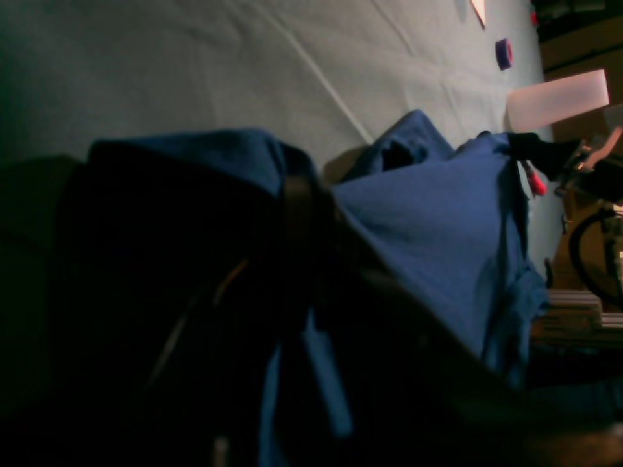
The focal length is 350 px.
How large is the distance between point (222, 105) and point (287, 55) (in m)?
0.06

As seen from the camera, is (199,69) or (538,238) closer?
(199,69)

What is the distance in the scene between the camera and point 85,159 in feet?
0.37

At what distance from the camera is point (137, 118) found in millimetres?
129

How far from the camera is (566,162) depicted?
0.45 metres

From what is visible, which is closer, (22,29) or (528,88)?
(22,29)

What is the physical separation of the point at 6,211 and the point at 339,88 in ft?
0.65

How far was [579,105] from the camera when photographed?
0.59 m

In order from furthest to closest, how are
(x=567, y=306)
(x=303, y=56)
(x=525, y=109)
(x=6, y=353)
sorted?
(x=567, y=306)
(x=525, y=109)
(x=303, y=56)
(x=6, y=353)

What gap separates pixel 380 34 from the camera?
293 millimetres

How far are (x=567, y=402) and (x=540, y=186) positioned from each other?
1.674 ft

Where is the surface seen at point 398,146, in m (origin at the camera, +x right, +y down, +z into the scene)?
(0.065, -0.066, 0.272)

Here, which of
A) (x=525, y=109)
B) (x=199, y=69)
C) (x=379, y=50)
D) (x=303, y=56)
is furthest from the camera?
(x=525, y=109)

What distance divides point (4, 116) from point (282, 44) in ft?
0.47

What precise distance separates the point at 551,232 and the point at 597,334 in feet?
1.00

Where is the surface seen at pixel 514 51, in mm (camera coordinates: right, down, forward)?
(416, -374, 745)

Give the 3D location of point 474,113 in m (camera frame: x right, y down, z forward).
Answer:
(0.210, -0.156, 0.467)

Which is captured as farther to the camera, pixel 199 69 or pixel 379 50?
pixel 379 50

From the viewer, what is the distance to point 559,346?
0.94m

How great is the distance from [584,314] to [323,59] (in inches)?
38.81

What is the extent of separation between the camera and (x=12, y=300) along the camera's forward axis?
0.10 meters

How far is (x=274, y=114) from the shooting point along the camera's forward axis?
186 mm

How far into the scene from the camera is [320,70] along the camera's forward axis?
223 mm
